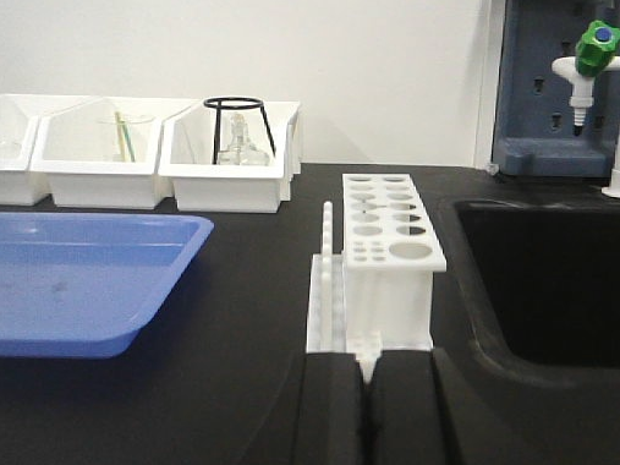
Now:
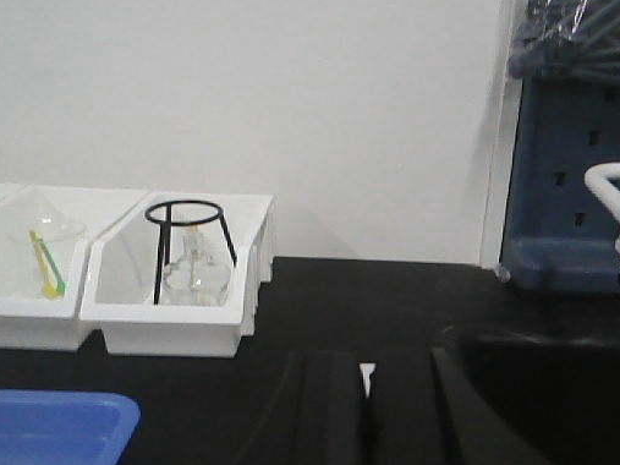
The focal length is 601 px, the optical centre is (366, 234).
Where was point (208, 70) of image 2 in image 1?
[245, 1]
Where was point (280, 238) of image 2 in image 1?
[307, 145]
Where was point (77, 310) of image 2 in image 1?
[156, 168]
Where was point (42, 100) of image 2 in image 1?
[109, 30]
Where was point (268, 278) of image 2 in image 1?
[298, 171]
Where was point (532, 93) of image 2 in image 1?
[513, 9]
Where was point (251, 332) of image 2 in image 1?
[288, 198]
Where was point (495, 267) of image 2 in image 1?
[487, 166]
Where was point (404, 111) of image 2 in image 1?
[408, 33]
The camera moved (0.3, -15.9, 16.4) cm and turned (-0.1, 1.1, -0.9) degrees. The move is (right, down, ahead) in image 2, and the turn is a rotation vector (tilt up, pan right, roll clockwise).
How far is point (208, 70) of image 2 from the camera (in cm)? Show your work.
Match in image 1: (245, 1)
Lens distortion: small
Corrected for the turn = (245, 1) rotated by (0.1, -1.1, 0.9) degrees = (237, -3)
Shift in y = -3 - 70 = -73 px
Pixels from centre = -3 - 234 = -237 px
Depth = (focal length * move down - pixels from centre * move ahead) / shift = (601 * (-15.9) - (-237) * 16.4) / (-73) = (-9555.9 - (-3886.8)) / (-73) = -5669.1 / (-73) = 77.7 cm
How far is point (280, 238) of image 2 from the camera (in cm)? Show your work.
Match in image 1: (307, 145)
Lens distortion: small
Corrected for the turn = (307, 145) rotated by (0.1, -1.1, 0.9) degrees = (297, 143)
Shift in y = 143 - 238 = -95 px
Pixels from centre = 143 - 234 = -91 px
Depth = (focal length * move down - pixels from centre * move ahead) / shift = (601 * (-15.9) - (-91) * 16.4) / (-95) = (-9555.9 - (-1492.4)) / (-95) = -8063.5 / (-95) = 84.9 cm
